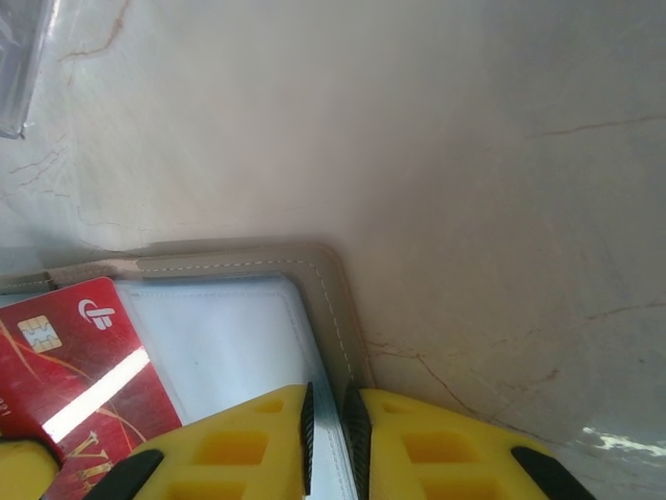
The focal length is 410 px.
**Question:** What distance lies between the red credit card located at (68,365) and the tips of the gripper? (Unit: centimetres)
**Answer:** 8.7 cm.

